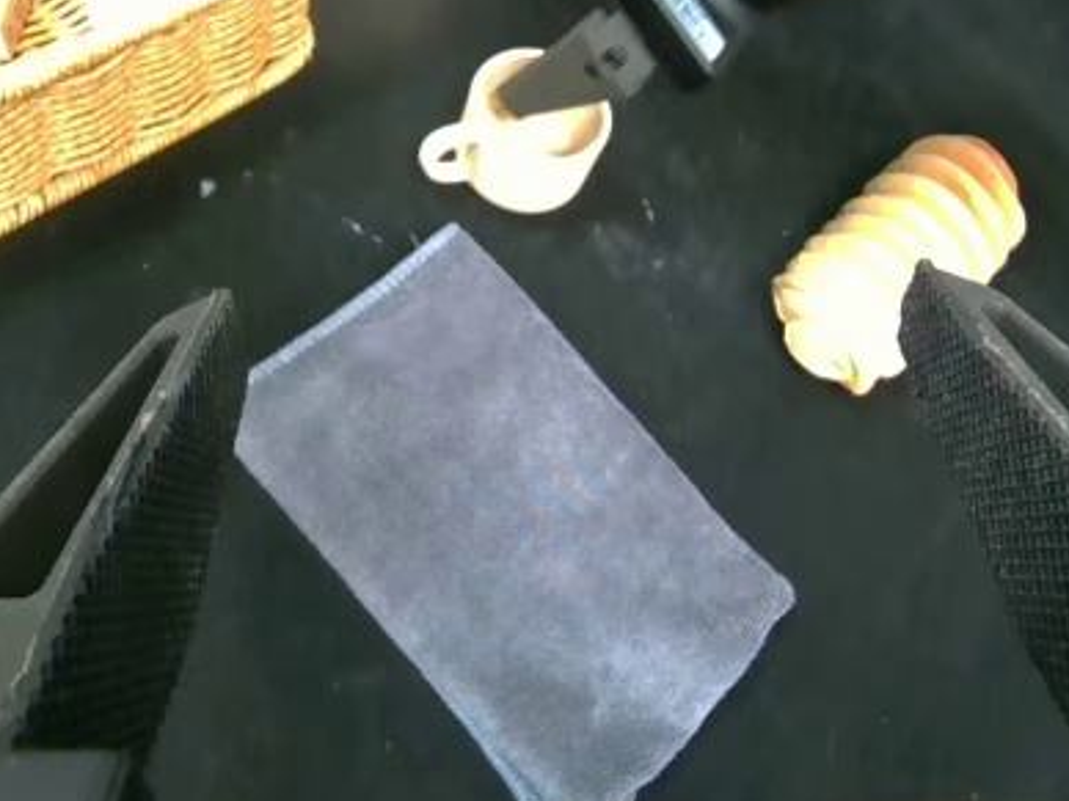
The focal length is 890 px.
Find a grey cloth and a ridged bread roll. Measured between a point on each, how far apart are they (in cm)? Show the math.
Grey cloth: at (546, 565), depth ≈ 28.5 cm
Ridged bread roll: at (938, 213), depth ≈ 36.5 cm
Offset in the image plane ≈ 20.7 cm
Depth offset = 36.5 - 28.5 = 8.0 cm
Total distance = √(offset in the image plane² + depth offset²) = √(20.7² + 8.0²) = 22.2 cm
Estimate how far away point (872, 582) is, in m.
0.323
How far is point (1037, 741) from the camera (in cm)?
31.1
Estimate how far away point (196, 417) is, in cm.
10.1
